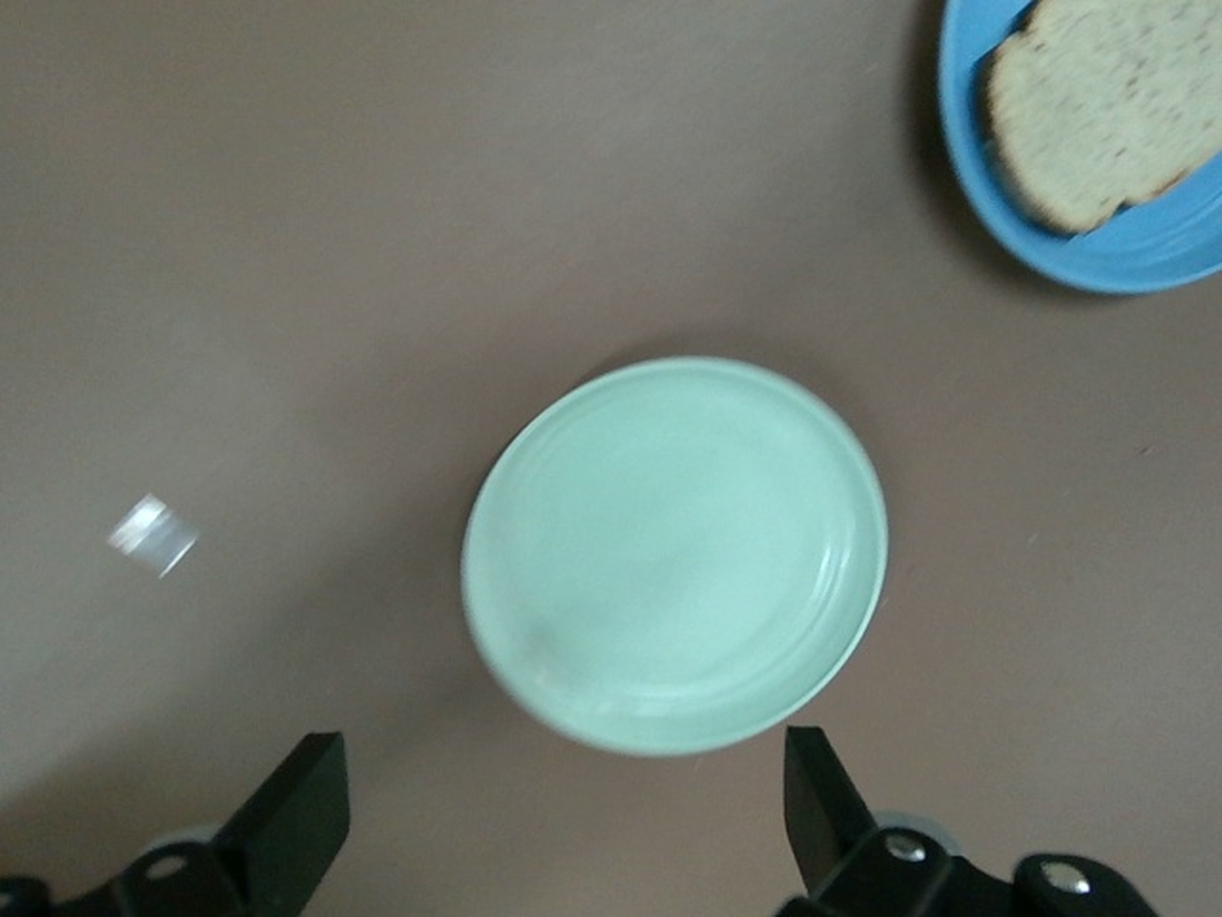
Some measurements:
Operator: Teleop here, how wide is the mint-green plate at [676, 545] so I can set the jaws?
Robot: ~20.3 centimeters
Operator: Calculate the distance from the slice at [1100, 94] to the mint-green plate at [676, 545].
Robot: ~26.7 centimeters
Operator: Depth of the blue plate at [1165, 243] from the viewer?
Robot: ~33.5 centimeters
